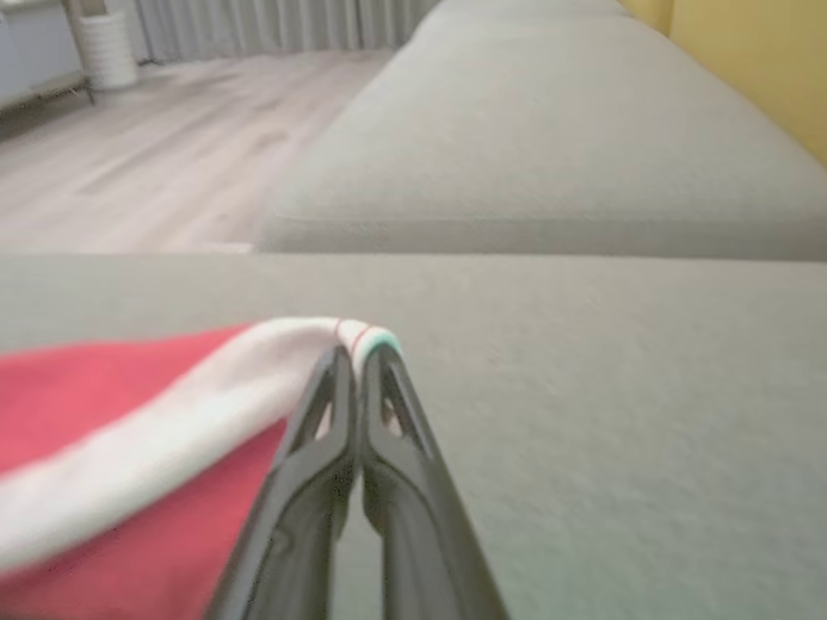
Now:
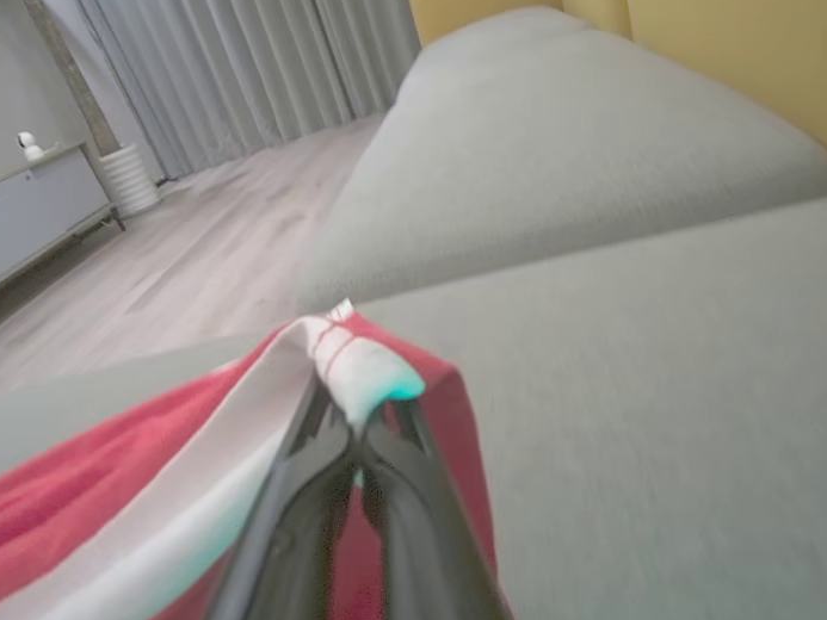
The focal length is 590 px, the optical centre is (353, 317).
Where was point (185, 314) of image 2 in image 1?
[139, 210]
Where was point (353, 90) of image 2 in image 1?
[369, 16]
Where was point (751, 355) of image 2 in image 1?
[785, 440]
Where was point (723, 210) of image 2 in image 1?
[739, 246]
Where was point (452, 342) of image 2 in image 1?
[437, 334]
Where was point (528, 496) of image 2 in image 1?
[500, 561]
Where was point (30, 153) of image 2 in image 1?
out of view
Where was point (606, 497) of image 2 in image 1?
[597, 587]
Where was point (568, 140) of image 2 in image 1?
[593, 127]
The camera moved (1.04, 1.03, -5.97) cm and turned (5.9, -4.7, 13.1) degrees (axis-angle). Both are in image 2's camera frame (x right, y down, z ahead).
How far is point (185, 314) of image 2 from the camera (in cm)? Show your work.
In image 1: (139, 210)
Lens distortion: small
Corrected for the turn = (139, 210) rotated by (-5.9, 4.7, -13.1) degrees = (183, 317)
Disparity in y = 317 - 314 = 3 px, too small to triangulate
Depth by eye ≈ 169.5 cm
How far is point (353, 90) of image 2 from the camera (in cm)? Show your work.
In image 1: (369, 16)
Lens distortion: small
Corrected for the turn = (369, 16) rotated by (-5.9, 4.7, -13.1) degrees = (356, 87)
Disparity in x = 356 - 353 = 3 px, too small to triangulate
Depth by eye ≈ 358.6 cm
